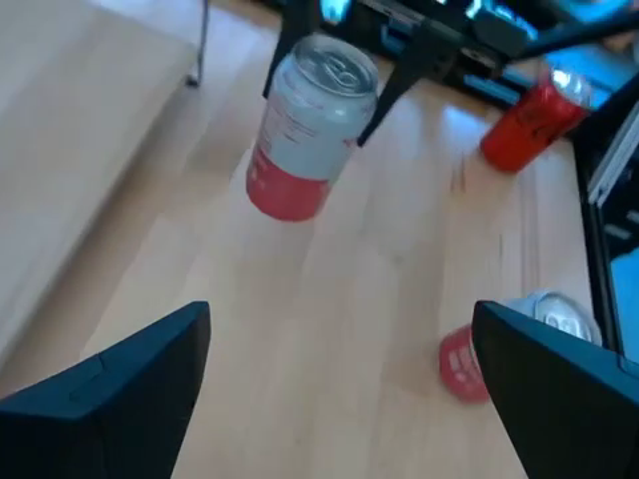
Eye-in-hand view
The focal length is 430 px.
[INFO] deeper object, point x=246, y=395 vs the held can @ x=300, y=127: point x=246, y=395
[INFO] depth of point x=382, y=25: 23.2 in
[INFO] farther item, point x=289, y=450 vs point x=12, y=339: point x=289, y=450
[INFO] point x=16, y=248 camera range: 11.3 in
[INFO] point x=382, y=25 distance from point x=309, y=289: 15.7 in
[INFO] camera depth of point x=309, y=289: 15.5 in
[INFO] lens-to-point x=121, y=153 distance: 13.8 in
